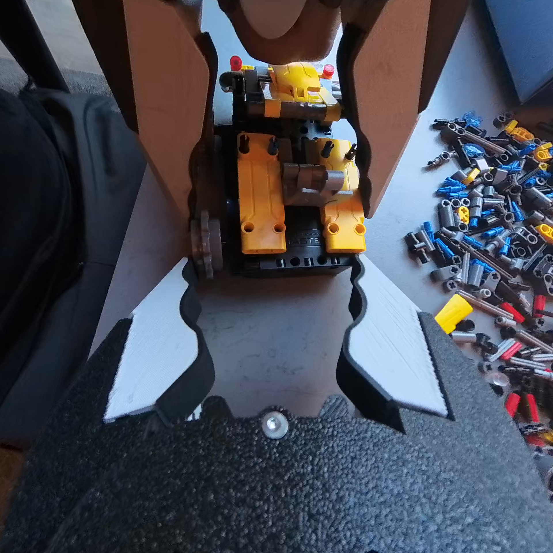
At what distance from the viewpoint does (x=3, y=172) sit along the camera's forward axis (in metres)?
0.19

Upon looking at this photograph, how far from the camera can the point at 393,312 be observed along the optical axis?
9.0 centimetres

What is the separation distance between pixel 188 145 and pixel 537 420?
0.25m

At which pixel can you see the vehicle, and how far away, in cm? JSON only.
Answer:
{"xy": [260, 194], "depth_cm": 12.6}

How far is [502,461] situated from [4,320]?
1.028 feet

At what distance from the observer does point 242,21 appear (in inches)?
3.57

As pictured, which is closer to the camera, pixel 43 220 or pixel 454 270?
pixel 454 270

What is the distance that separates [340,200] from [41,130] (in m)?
0.32

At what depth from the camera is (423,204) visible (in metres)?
0.18

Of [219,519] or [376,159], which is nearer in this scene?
[219,519]

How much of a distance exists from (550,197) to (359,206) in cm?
16.9

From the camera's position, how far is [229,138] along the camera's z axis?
0.475 feet

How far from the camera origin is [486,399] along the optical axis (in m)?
0.06

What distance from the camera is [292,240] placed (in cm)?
13.3

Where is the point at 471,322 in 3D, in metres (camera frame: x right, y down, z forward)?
(0.127, 0.030, 0.151)

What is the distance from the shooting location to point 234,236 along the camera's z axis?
5.29 inches

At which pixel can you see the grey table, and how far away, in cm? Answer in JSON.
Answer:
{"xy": [269, 344], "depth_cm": 14.6}

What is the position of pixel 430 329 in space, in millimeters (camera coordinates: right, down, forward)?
(54, 19, 82)

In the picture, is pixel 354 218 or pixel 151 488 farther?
pixel 354 218
